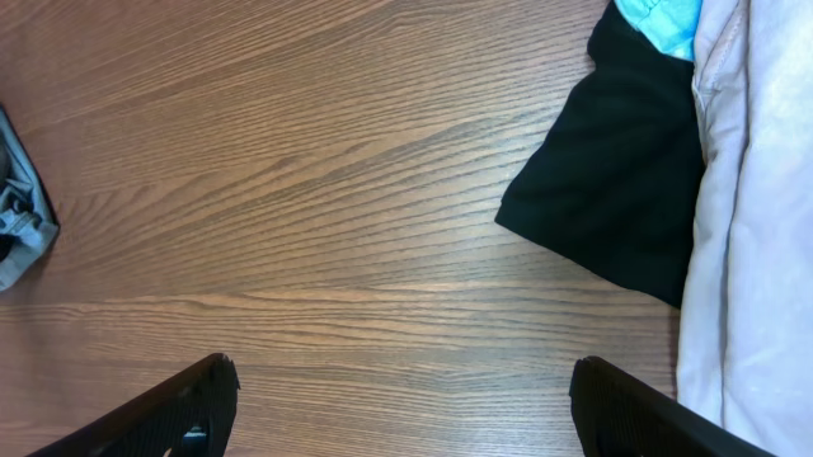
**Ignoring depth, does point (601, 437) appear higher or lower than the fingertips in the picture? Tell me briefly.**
Point (601, 437) is lower in the picture.

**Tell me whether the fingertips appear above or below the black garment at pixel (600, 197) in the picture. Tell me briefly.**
In the picture, the fingertips are below the black garment at pixel (600, 197).

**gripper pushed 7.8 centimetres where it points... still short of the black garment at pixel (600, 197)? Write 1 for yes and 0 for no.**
1

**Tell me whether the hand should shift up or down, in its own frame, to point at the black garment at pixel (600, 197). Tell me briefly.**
It's down.

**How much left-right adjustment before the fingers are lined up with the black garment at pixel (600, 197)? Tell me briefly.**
Approximately 12.7 centimetres to the right.

